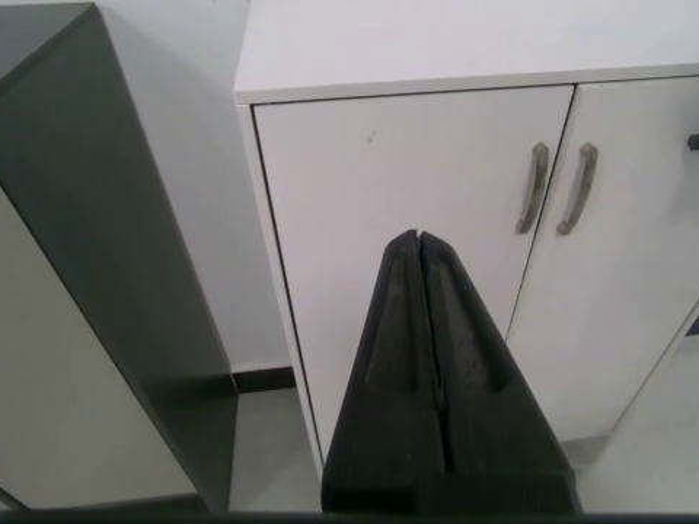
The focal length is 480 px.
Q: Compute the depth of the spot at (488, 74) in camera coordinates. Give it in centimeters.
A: 35.8 centimeters
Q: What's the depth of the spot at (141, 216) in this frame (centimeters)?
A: 63.3 centimeters
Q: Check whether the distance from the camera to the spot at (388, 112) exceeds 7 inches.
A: yes
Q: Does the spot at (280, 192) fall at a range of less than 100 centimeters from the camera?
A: yes
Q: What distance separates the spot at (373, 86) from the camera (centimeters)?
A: 35.7 centimeters
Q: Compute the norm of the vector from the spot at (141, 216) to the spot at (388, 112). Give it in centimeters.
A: 40.2 centimeters
